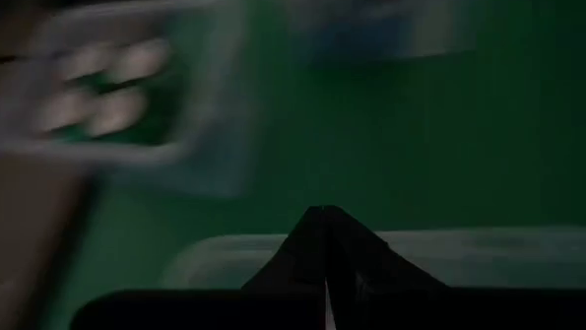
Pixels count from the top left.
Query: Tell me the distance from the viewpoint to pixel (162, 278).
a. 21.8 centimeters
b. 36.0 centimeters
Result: b
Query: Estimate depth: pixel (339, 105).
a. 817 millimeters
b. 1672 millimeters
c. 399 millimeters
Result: c
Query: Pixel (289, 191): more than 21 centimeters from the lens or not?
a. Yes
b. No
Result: a
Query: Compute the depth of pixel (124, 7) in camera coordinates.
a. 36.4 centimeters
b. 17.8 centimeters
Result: a
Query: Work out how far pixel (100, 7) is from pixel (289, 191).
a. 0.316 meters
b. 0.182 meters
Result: a
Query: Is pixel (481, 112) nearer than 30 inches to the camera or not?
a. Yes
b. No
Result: a
